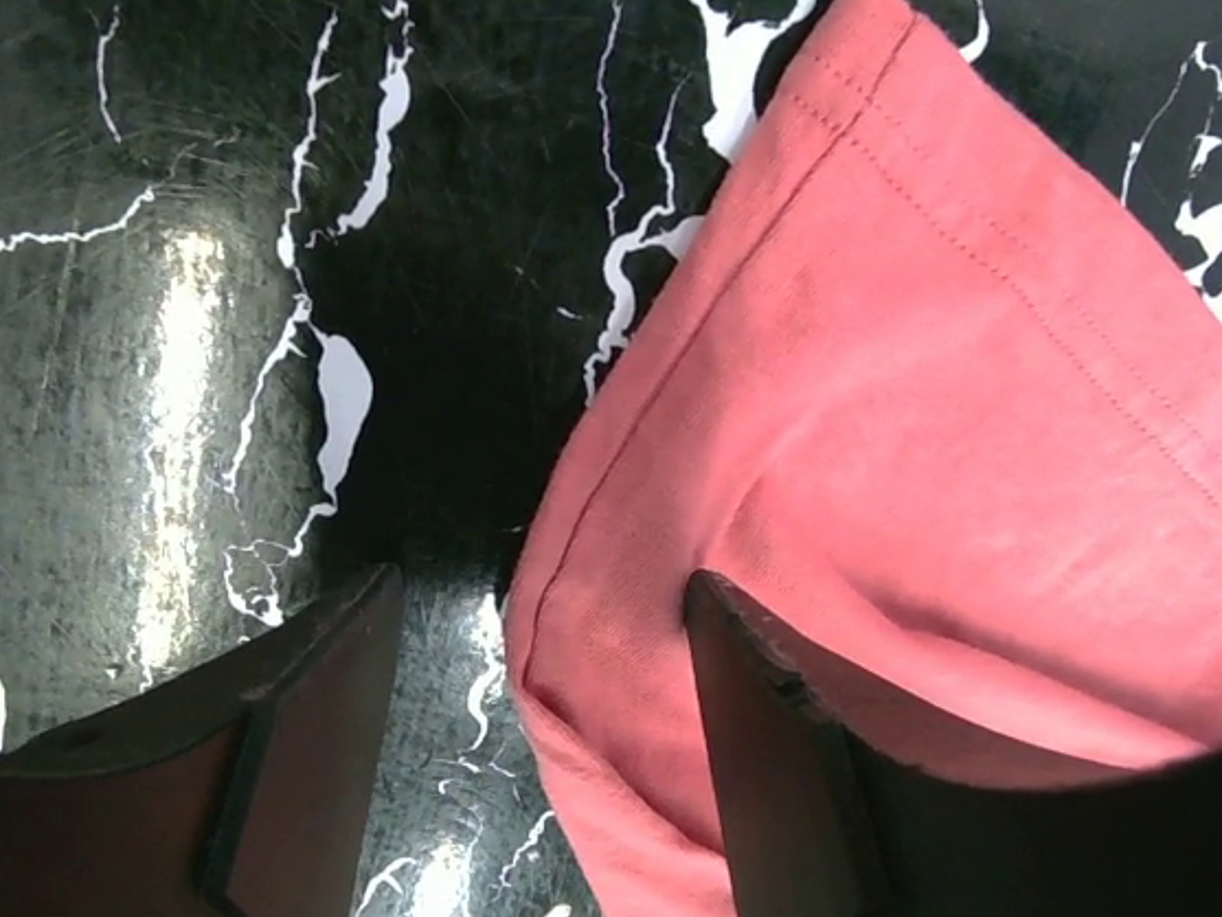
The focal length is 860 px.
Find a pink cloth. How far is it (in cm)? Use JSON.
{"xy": [926, 400], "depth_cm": 15.0}
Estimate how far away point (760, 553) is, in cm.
15.1
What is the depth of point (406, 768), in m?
0.167
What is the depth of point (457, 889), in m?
0.179
